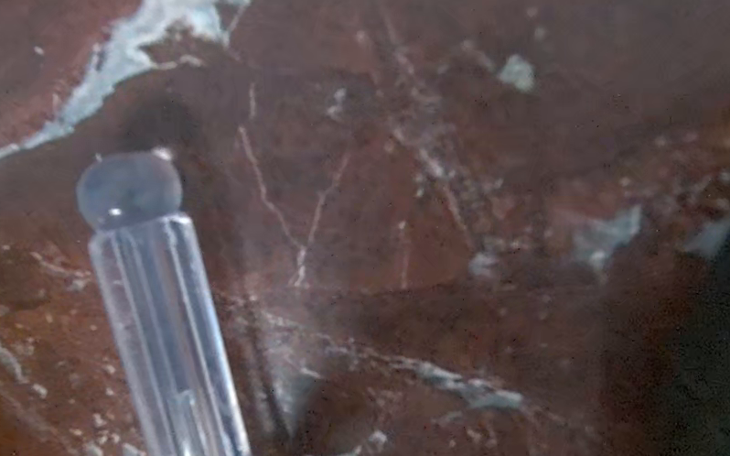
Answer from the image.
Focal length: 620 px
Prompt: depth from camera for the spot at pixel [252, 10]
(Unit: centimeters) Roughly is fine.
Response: I'd say 10 cm.

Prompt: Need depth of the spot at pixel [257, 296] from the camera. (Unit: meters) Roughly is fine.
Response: Maybe 0.10 m.

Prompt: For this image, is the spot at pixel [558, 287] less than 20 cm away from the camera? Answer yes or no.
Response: Yes

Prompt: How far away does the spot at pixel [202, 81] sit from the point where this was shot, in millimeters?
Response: Looks like 99 mm.

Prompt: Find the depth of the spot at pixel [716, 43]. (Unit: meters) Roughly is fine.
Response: Around 0.09 m.

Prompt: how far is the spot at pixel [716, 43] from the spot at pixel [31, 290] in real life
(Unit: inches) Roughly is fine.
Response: Estimated: 5 in.

